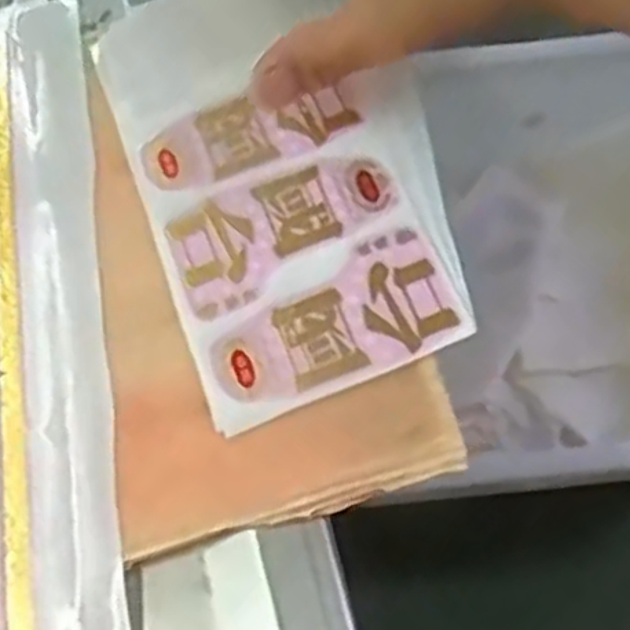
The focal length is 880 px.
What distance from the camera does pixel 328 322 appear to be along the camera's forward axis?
12.30 inches

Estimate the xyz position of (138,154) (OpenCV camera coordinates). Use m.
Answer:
(-0.070, -0.064, 0.354)

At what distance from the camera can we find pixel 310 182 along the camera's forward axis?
336 millimetres

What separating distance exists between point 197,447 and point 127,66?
168mm

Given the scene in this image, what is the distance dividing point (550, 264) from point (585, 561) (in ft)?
1.15

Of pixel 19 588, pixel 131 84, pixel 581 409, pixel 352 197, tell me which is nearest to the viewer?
pixel 19 588

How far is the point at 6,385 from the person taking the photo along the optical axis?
0.33 meters

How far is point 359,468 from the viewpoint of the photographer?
0.29 metres

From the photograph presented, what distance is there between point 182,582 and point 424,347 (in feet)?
0.37

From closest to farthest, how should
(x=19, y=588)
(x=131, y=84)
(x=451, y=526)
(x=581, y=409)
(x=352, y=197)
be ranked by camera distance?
(x=19, y=588), (x=352, y=197), (x=131, y=84), (x=581, y=409), (x=451, y=526)

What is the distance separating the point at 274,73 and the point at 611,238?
0.73 meters

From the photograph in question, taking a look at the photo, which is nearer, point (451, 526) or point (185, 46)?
point (185, 46)

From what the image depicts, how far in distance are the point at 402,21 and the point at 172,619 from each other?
216mm

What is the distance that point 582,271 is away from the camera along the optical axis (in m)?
0.97

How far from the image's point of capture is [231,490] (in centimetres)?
29.4

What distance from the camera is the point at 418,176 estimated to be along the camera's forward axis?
0.33 m

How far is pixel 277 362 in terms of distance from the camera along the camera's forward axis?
1.011 ft

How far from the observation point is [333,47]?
31.6cm

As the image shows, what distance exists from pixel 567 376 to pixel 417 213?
0.67 metres

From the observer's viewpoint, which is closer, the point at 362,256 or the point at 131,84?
the point at 362,256

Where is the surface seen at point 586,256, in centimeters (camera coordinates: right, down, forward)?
(30.3, -6.5, 97.2)

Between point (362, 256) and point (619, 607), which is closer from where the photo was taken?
point (362, 256)

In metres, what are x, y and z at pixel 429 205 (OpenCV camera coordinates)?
(0.042, -0.040, 0.324)
